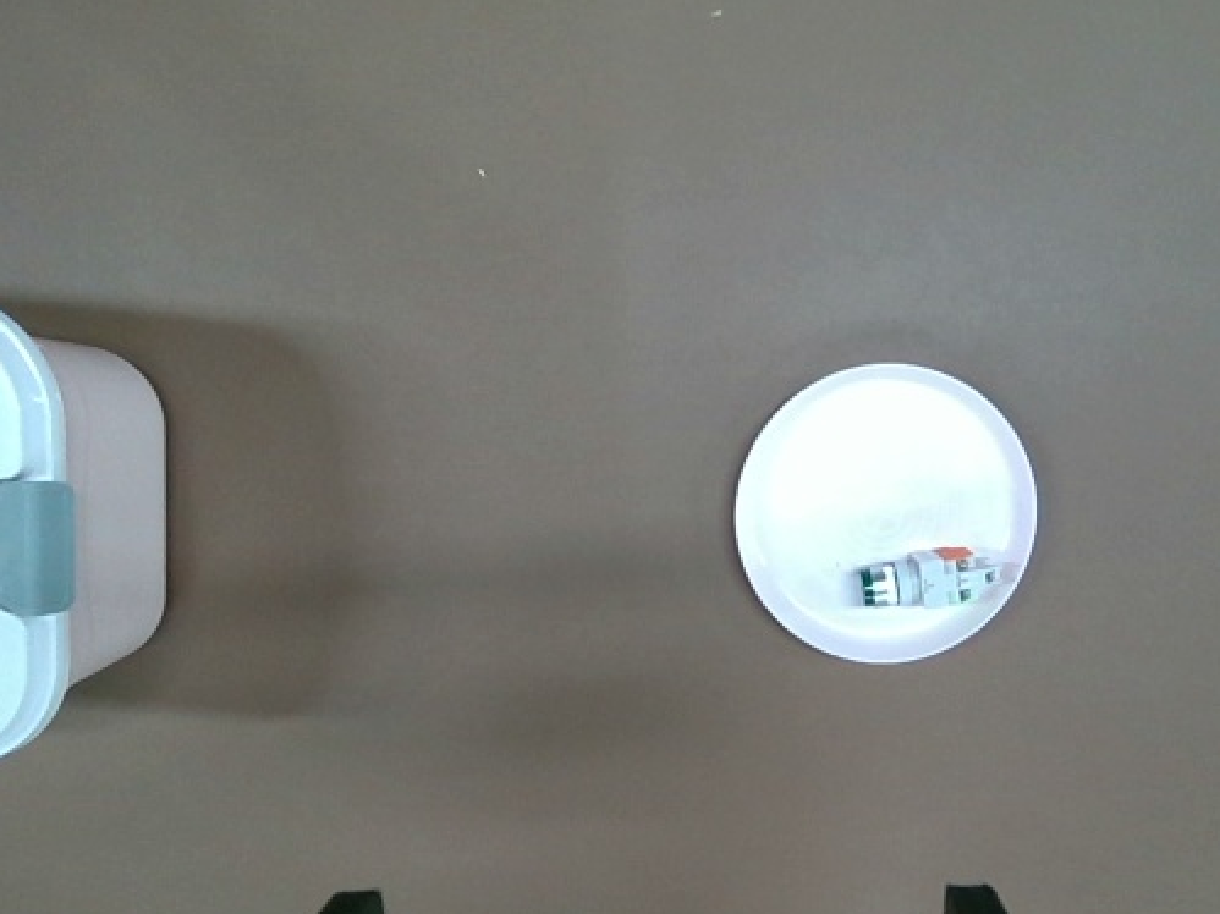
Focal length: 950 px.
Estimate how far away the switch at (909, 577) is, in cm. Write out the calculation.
Physical span ≈ 8.5 cm
Endpoints: (859, 577), (1001, 577)
Apparent span = 1001 - 859 = 142 px
Depth = focal length * physical span / apparent span = 950 * 8.5 / 142 = 56.9 cm
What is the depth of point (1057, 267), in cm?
57.1
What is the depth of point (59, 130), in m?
0.564
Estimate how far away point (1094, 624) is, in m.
0.606
